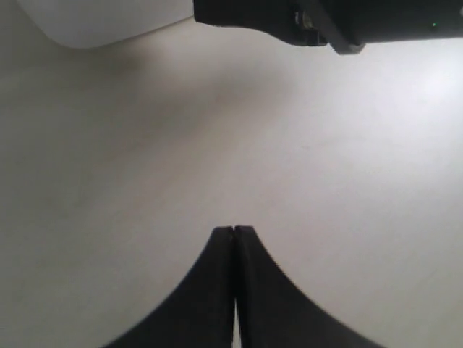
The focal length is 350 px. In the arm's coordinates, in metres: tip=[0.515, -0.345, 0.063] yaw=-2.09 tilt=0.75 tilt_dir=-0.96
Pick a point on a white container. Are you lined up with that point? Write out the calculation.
White container: pixel (74, 23)
Spot straight below the gripper: (176, 259)
Error right in the picture ~ -0.065 m
Error up in the picture ~ 0.126 m
Picture right, in the arm's axes = (cos(yaw), sin(yaw)) = (cos(-2.09), sin(-2.09)) = (-0.496, -0.868)
Picture up, in the arm's axes = (-sin(yaw), cos(yaw)) = (0.868, -0.496)
Move = error right * picture right + error up * picture up = -0.065 * (-0.496, -0.868) + 0.126 * (0.868, -0.496) = (0.142, -0.006) m
Target = tip + move = (0.515, -0.345) + (0.142, -0.006) = (0.657, -0.351) m
Length of the move = sqrt(0.142**2 + (-0.006)**2) = 0.142 m
Lined up (within 0.02 m)? 0.142 >= 0.02, so no
